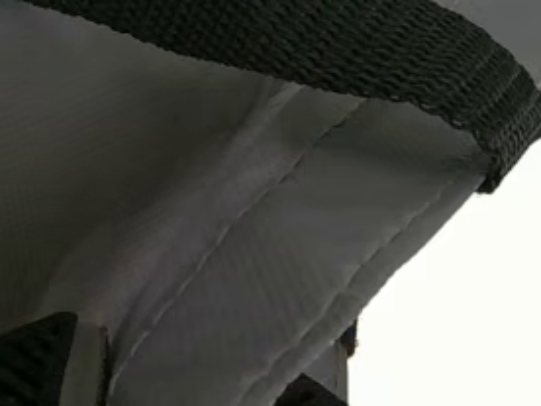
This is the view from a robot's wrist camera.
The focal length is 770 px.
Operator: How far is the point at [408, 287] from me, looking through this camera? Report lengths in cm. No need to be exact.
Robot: 42
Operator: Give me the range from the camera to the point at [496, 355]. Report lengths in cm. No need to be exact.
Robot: 46
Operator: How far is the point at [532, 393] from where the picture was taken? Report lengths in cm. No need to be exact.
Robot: 47
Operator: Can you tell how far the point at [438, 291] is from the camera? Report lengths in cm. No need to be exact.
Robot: 44
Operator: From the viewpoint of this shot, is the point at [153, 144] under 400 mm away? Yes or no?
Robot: yes
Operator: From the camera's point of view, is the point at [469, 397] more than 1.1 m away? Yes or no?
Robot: no
